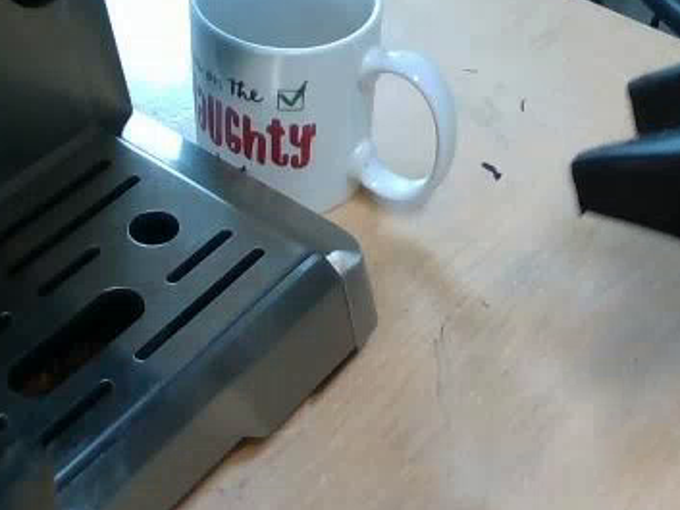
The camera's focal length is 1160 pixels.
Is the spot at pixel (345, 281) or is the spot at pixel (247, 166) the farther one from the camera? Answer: The spot at pixel (247, 166).
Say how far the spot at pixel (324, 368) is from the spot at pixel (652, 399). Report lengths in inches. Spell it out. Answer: Five inches.
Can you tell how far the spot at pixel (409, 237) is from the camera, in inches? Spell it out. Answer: Twenty-one inches.
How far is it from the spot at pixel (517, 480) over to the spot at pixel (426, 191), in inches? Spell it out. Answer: Six inches.
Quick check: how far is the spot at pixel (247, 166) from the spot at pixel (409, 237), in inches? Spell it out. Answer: Three inches.
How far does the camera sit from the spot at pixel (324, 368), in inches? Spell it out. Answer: Eighteen inches.
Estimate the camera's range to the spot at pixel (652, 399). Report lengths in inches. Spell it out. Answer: Eighteen inches.
